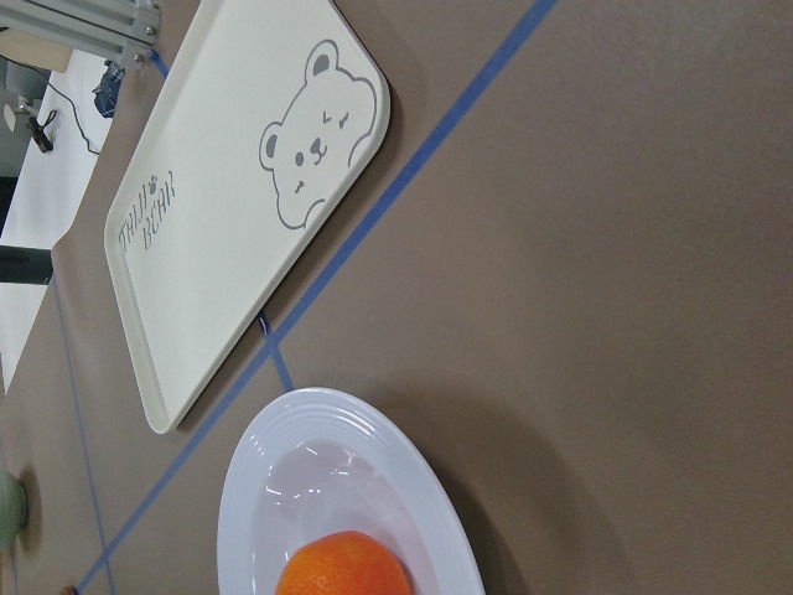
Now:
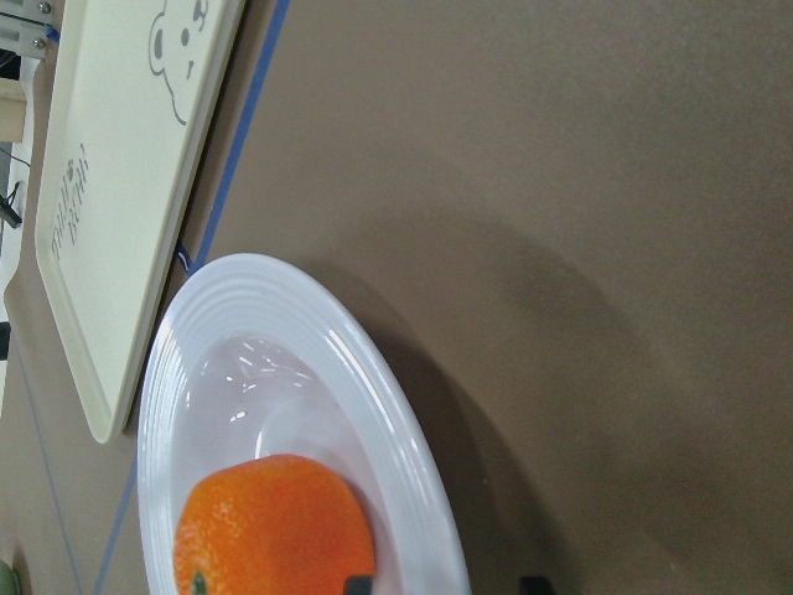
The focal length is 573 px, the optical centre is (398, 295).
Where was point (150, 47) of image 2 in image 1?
[262, 143]
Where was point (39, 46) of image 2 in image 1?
[137, 60]
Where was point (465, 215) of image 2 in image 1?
[499, 417]
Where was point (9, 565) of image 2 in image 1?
[15, 477]
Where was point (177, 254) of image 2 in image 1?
[258, 319]
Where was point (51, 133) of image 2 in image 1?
[140, 147]
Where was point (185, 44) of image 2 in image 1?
[298, 164]
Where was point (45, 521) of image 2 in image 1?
[68, 458]
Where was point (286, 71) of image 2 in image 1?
[386, 242]
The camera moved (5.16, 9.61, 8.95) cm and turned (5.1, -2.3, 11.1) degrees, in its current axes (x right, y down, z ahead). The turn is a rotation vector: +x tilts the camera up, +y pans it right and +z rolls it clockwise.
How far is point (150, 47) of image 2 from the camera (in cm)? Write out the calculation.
In image 1: (262, 143)
Lens distortion: small
Without the rotation = (262, 143) rotated by (-5.1, 2.3, -11.1) degrees = (267, 223)
Disparity in y = 223 − 47 = 176 px
Pixels from centre = 223 − 295 = -72 px
Depth = (focal length × move down − pixels from centre × move ahead) ÷ disparity = (573 × 9.61 − (-72) × 8.95) ÷ 176 = (5506.53 − (-644.4)) ÷ 176 = 6150.93 ÷ 176 = 34.9 cm
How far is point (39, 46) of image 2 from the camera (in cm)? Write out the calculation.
In image 1: (137, 60)
Lens distortion: small
Without the rotation = (137, 60) rotated by (-5.1, 2.3, -11.1) degrees = (137, 170)
Disparity in y = 170 − 46 = 124 px
Pixels from centre = 170 − 295 = -125 px
Depth = (focal length × move down − pixels from centre × move ahead) ÷ disparity = (573 × 9.61 − (-125) × 8.95) ÷ 124 = (5506.53 − (-1118.75)) ÷ 124 = 6625.28 ÷ 124 = 53.4 cm
